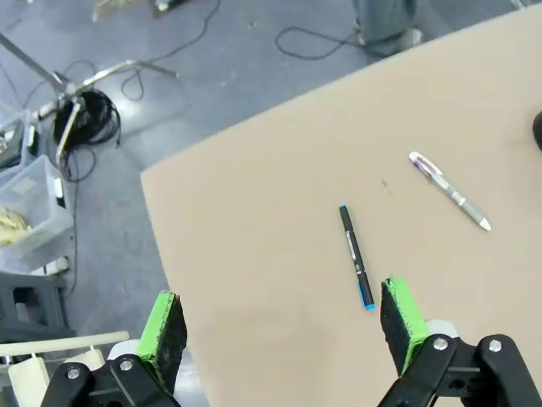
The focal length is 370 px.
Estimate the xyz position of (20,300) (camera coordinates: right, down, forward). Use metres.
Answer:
(-1.248, 0.496, 1.503)

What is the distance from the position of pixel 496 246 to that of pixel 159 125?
5.060 feet

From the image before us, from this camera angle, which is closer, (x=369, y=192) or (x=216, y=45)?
(x=369, y=192)

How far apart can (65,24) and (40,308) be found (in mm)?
1897

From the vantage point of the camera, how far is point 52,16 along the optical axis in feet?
7.163

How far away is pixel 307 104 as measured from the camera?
1.681 feet

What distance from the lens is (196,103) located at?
1.629 metres

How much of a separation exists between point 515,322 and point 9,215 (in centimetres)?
207.7

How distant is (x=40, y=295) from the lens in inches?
59.27

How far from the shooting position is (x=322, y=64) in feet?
5.074

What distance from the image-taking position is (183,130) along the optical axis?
160.8cm

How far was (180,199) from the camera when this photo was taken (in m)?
0.517

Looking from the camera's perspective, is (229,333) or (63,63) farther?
(63,63)

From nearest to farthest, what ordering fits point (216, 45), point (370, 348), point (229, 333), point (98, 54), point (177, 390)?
1. point (370, 348)
2. point (229, 333)
3. point (177, 390)
4. point (216, 45)
5. point (98, 54)

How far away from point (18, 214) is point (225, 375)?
181.2 cm

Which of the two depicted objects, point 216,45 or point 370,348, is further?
point 216,45

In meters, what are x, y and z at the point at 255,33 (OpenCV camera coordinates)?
(-0.073, -0.831, 1.670)

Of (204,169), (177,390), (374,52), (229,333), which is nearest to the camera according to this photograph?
(229,333)

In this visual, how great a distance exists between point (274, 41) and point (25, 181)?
57.23 inches

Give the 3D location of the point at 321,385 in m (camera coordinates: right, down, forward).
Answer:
(0.063, 0.222, 0.411)

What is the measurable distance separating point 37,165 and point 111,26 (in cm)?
99.0

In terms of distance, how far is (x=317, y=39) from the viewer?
158.7 centimetres

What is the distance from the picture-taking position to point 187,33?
1.770m
